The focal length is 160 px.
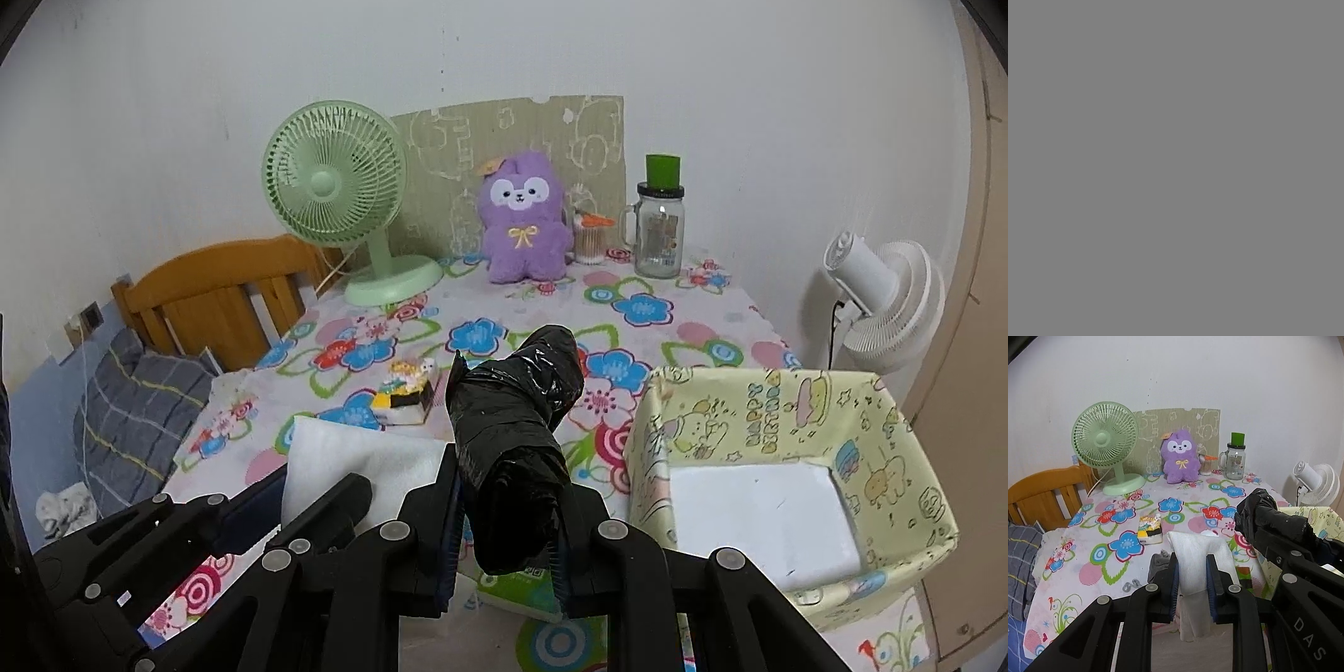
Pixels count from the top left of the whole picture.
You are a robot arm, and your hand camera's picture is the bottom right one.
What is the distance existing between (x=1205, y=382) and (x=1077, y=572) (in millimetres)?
762

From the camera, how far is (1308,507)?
234 mm

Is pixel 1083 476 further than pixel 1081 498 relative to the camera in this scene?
No

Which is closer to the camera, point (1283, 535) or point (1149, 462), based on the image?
point (1283, 535)

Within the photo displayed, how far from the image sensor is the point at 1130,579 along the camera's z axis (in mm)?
250

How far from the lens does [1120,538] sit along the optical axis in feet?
1.130

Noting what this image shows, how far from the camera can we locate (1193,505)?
446 mm

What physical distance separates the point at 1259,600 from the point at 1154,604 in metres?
0.053

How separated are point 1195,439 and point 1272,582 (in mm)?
609

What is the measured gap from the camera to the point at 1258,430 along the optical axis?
2.051ft

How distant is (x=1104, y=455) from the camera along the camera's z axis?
0.428 m

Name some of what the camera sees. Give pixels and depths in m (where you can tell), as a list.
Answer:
- grey cloth [1158,565]: 0.217 m
- wooden chair [1042,496]
- tissue pack [1150,528]: 0.333 m
- white fan [1316,483]: 0.565 m
- glass jar [1235,460]
- green fan [1107,447]: 0.416 m

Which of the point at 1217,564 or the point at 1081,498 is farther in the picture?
the point at 1081,498

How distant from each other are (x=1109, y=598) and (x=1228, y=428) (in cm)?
72.8

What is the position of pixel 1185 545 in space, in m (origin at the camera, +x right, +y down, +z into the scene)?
(0.007, 0.030, 0.115)

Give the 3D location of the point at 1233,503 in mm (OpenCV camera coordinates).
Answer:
(165, -2, 443)

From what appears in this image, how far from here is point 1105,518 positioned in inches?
16.48

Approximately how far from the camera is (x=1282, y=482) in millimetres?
770
